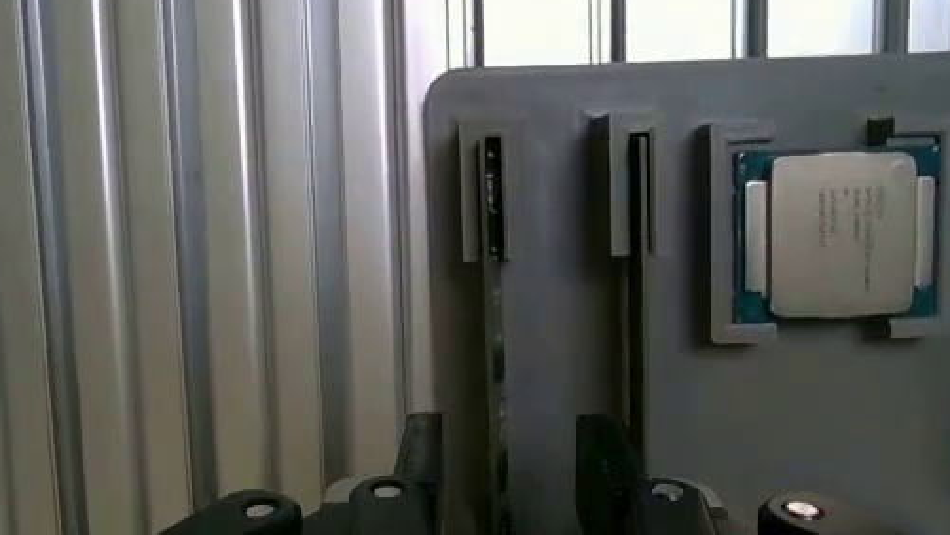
[INFO] the square silver processor at (x=844, y=207)_width: 37 mm.
[INFO] the grey parts holder at (x=895, y=425) depth from viewpoint: 208 mm.
